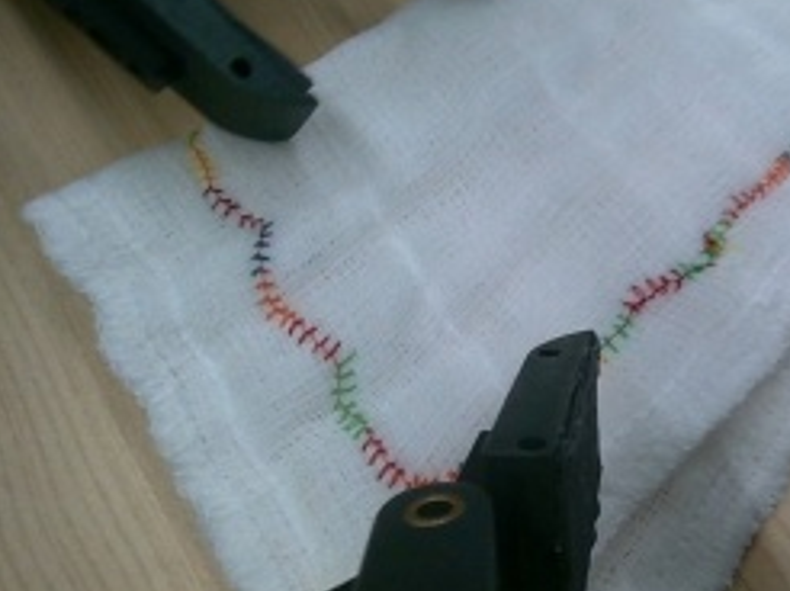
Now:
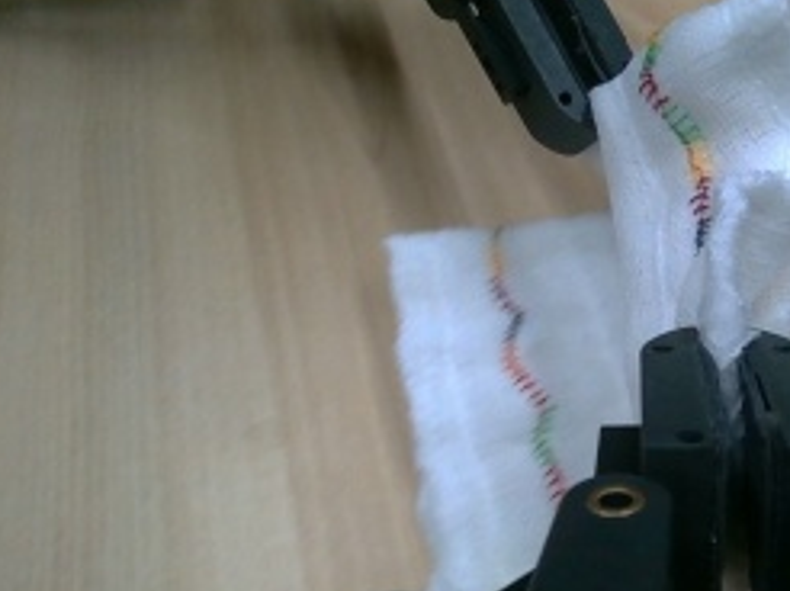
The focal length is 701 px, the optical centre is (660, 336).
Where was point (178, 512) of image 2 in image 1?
[58, 266]
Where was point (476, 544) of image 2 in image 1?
[393, 217]
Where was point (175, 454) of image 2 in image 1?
[32, 218]
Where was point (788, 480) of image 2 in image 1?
on the gripper
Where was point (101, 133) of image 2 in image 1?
out of view
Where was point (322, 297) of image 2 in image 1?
hidden
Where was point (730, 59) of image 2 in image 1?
out of view
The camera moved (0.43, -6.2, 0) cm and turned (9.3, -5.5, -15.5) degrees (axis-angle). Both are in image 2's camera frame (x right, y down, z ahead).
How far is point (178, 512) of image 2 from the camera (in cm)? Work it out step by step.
In image 1: (58, 266)
Lens distortion: small
Corrected for the turn = (58, 266) rotated by (-9.3, 5.5, 15.5) degrees = (197, 244)
Shift in y = 244 - 512 = -268 px
Pixels from centre = 244 - 336 = -92 px
Depth = (focal length * move down - pixels from centre * move ahead) / shift = (701 * (-6.2) - (-92) * 0) / (-268) = (-4346.2 - 0) / (-268) = -4346.2 / (-268) = 16.2 cm
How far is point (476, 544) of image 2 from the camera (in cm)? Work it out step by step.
In image 1: (393, 217)
Lens distortion: small
Corrected for the turn = (393, 217) rotated by (-9.3, 5.5, 15.5) degrees = (496, 278)
Shift in y = 278 - 544 = -266 px
Pixels from centre = 278 - 336 = -58 px
Depth = (focal length * move down - pixels from centre * move ahead) / shift = (701 * (-6.2) - (-58) * 0) / (-266) = (-4346.2 - 0) / (-266) = -4346.2 / (-266) = 16.3 cm
